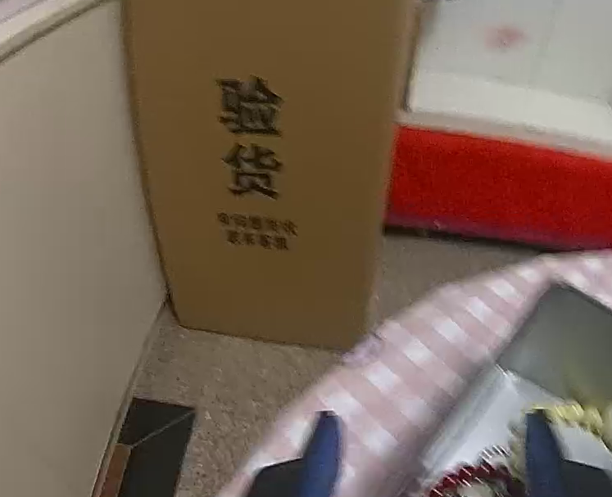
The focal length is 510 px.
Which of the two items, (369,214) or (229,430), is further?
(229,430)

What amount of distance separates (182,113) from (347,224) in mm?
356

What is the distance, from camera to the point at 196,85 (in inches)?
30.80

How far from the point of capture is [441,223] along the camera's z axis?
1.305 m

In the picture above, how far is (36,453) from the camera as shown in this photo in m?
0.630

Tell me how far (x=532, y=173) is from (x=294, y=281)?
64.0 cm

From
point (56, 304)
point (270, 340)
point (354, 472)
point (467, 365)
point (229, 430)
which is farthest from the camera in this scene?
point (270, 340)

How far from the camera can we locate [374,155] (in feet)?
2.679

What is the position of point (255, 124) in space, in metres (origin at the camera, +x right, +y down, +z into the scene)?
(-0.088, -0.200, 0.812)

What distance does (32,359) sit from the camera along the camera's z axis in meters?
0.638

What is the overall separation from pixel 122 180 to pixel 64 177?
0.183 metres

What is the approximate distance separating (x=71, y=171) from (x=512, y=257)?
113.8 centimetres

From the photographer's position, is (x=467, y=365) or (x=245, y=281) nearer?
(x=467, y=365)

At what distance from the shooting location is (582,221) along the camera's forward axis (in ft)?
3.969

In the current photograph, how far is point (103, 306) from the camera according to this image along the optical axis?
85.2 centimetres

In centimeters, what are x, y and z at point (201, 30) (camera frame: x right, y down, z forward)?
(-17.5, -32.9, 71.8)

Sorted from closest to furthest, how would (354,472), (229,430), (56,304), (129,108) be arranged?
1. (354,472)
2. (56,304)
3. (129,108)
4. (229,430)

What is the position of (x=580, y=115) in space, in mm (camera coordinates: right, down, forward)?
(741, -394, 1234)

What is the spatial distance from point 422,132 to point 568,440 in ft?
3.434

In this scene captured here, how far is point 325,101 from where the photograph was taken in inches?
30.12

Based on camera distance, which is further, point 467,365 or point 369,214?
point 369,214

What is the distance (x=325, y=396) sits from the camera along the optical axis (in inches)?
8.87

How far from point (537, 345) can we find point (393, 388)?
0.230 feet
